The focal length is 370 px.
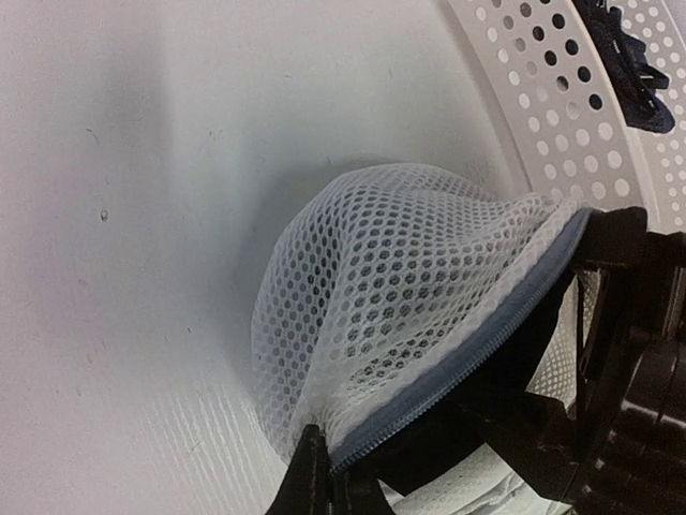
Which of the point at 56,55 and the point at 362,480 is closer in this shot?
the point at 362,480

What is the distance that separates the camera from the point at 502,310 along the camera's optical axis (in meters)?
0.082

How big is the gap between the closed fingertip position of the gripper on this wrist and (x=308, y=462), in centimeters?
2.3

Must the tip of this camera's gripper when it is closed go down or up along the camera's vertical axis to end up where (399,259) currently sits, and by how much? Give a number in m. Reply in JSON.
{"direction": "up", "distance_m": 0.051}

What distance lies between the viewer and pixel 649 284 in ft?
0.288

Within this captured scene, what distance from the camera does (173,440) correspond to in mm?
152

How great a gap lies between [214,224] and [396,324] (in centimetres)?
10.2

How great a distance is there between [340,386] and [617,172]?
6.99 inches

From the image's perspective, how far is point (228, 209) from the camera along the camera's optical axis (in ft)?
0.531

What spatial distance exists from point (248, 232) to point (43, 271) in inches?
4.11

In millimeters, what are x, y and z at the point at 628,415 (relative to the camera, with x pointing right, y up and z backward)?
(101, -56, -88)

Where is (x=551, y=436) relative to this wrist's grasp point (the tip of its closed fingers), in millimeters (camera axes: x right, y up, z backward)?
(83, -17, -16)

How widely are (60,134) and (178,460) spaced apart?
0.172m

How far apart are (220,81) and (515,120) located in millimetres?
175

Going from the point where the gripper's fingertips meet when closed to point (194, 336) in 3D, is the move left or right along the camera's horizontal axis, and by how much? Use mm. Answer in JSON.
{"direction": "left", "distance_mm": 63}

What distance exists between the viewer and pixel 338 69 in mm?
177

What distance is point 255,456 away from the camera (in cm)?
16.3

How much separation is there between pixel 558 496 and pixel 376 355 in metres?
0.098

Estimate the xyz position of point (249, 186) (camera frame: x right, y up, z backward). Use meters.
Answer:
(-0.039, 0.030, -0.165)

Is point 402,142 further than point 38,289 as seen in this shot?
Yes

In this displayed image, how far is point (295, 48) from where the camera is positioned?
0.559ft

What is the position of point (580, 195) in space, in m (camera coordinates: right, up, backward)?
(0.146, 0.033, -0.183)

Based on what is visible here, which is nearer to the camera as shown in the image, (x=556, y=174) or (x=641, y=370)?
(x=641, y=370)

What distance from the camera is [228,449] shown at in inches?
6.30

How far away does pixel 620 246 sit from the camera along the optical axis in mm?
94

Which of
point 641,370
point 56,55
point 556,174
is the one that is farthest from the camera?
point 556,174

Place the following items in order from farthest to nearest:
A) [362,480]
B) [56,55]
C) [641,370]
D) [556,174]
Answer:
[556,174]
[56,55]
[641,370]
[362,480]
